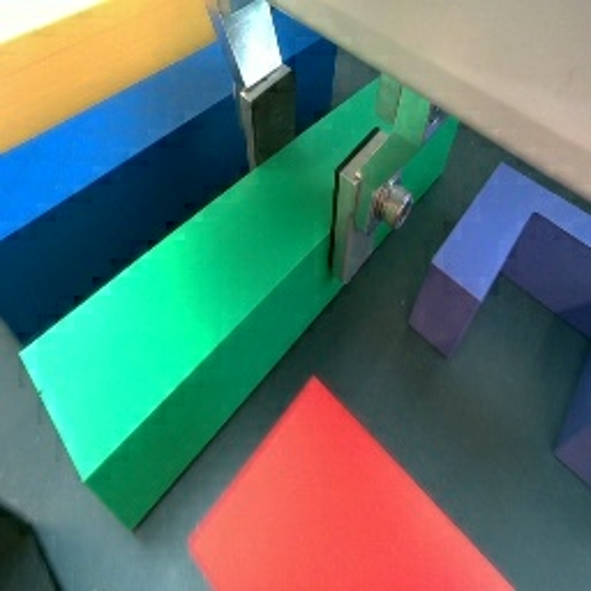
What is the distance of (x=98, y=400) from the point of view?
0.102 m

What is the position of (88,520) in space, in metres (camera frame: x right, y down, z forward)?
(-0.065, 0.055, 0.115)

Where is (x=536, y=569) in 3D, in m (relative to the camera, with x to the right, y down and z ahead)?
(0.079, 0.065, 0.113)

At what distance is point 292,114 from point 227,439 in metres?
0.105

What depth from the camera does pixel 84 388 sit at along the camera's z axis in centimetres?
10.4

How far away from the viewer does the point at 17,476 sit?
0.396ft

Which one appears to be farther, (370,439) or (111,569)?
(111,569)

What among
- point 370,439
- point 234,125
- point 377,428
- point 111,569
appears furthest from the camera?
point 234,125

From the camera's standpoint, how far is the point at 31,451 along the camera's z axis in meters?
0.125

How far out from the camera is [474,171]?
20.9 cm

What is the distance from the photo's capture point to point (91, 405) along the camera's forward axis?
0.102 metres

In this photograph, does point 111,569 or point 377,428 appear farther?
point 377,428

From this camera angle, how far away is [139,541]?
113 millimetres

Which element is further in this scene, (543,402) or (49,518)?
(543,402)

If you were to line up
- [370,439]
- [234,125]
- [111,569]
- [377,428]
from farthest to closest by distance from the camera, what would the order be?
1. [234,125]
2. [377,428]
3. [111,569]
4. [370,439]

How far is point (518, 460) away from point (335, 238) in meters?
0.090

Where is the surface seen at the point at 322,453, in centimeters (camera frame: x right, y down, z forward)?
(0.6, 2.0, 6.0)

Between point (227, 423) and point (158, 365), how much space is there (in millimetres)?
35

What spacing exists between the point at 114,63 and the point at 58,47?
0.027 meters

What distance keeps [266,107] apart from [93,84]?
10.5cm

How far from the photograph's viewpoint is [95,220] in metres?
0.144

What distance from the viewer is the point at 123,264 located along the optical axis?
16.5cm
